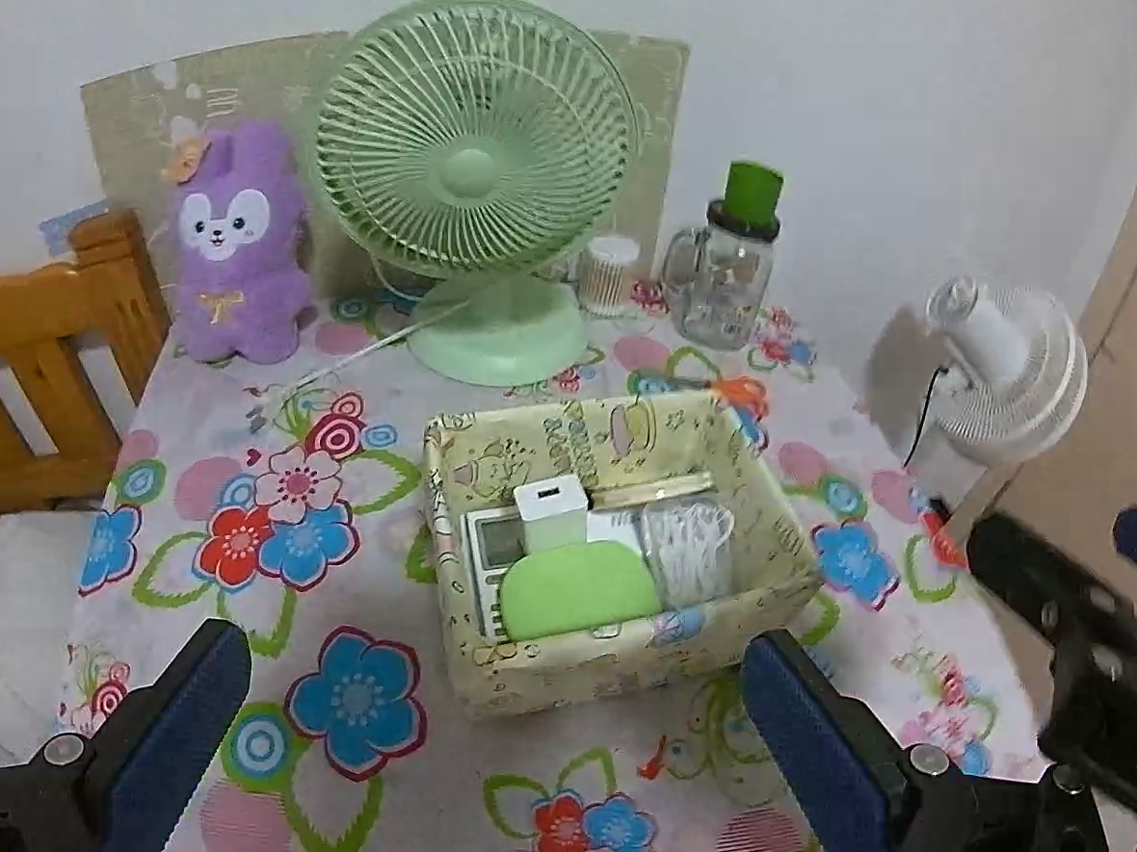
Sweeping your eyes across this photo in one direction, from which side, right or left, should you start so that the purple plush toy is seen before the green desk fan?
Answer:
left
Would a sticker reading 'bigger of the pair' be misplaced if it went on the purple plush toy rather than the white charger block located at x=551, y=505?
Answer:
no
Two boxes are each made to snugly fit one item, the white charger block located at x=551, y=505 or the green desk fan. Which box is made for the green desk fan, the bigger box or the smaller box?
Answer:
the bigger box
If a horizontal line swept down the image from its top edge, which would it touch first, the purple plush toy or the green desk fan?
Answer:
the green desk fan
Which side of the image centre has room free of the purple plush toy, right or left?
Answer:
right
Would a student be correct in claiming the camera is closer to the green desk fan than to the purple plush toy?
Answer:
yes
